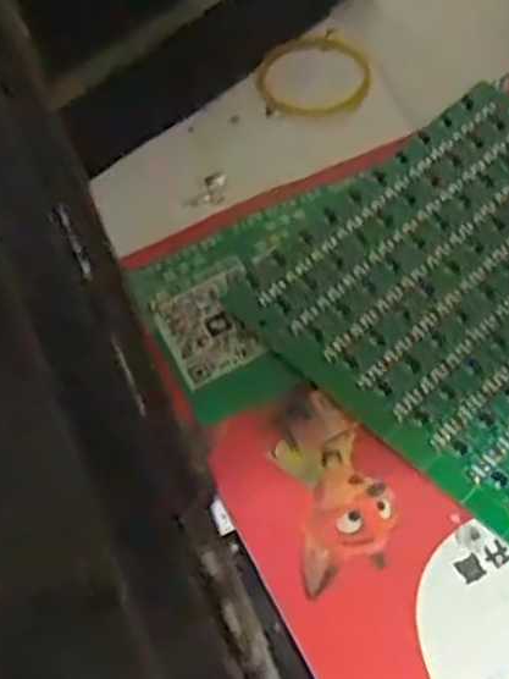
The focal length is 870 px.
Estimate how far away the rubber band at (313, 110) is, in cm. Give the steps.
Edge pixels: (255, 74), (371, 74)
True size ≈ 3.2 cm
Apparent size = 371 - 255 = 116 px
Distance from the camera = focal length * true size / apparent size = 870 * 3.2 / 116 = 24.0 cm
